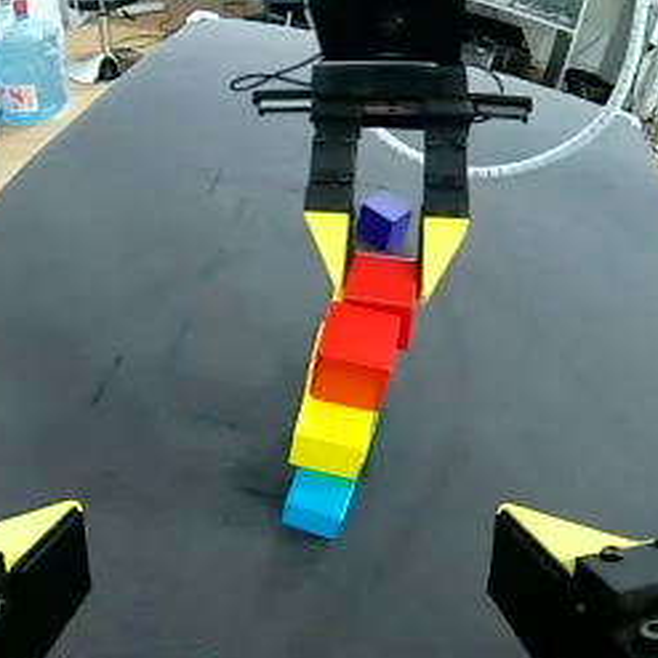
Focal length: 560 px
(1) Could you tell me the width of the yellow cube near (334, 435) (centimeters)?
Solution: 3.1 cm
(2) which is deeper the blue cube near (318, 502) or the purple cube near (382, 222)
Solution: The purple cube
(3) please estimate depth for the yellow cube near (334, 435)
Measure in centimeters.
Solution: 22.5 cm
